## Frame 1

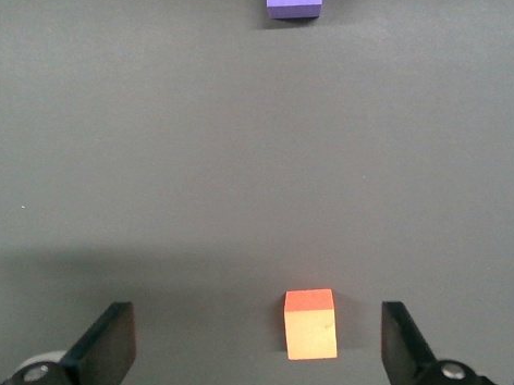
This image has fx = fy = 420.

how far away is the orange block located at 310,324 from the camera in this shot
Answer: 517 mm
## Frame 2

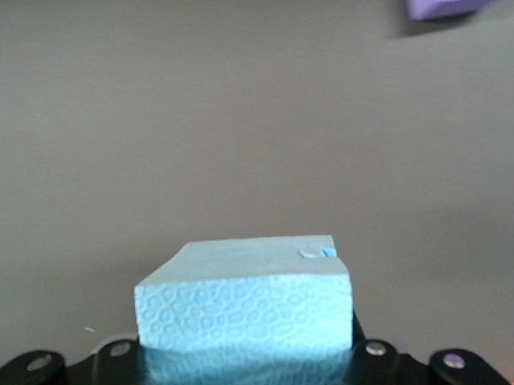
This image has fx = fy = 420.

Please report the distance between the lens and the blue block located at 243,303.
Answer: 116 mm
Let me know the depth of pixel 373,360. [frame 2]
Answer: 112 mm
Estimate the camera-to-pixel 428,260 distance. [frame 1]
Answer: 544 mm
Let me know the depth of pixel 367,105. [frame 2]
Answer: 369 mm
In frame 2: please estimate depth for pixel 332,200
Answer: 386 mm
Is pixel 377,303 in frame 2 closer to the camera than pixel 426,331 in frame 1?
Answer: yes
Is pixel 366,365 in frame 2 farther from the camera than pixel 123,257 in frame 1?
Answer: no
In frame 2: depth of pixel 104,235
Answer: 408 mm
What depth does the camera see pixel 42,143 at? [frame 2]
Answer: 397 mm
